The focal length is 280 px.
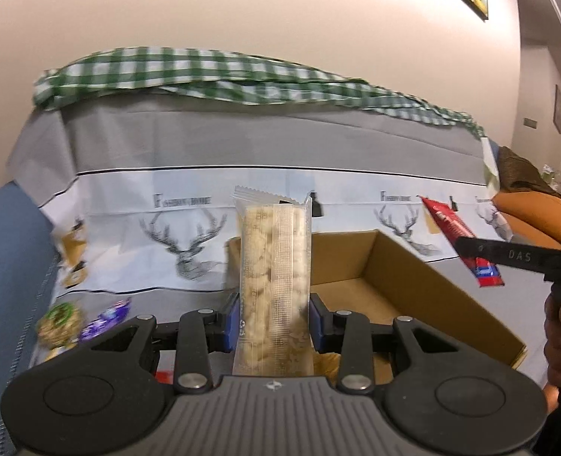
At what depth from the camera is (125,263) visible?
1.598ft

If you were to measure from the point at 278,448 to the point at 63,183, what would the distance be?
1.858 ft

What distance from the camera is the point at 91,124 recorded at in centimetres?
45.2

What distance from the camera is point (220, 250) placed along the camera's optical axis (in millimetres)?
589

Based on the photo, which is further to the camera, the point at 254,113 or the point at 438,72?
the point at 438,72

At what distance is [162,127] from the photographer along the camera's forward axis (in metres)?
0.531

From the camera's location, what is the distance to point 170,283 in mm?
454

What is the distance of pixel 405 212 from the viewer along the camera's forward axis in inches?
32.31

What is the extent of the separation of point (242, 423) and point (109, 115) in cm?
61.1

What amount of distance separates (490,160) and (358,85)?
2.989ft

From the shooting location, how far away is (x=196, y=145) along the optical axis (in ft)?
1.876

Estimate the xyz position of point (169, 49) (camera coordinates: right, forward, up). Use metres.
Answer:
(-0.257, 0.517, 0.418)

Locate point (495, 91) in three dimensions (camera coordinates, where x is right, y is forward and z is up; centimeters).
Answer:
(132.0, 116.6, 84.2)

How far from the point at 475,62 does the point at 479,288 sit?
4.106ft

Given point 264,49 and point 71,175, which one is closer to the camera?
point 71,175

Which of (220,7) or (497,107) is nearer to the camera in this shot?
(220,7)

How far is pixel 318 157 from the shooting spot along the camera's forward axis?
0.700 m
